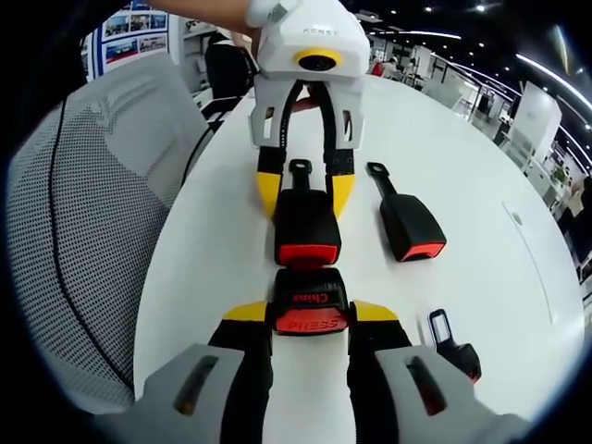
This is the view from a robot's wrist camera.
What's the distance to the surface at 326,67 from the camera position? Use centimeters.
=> About 10.1 centimeters.
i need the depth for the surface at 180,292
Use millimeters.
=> About 133 millimeters.
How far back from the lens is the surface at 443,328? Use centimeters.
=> About 12.1 centimeters.
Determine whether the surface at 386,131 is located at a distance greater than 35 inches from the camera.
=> No.
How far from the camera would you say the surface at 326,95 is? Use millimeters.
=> About 143 millimeters.
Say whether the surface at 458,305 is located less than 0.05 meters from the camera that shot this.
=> No.
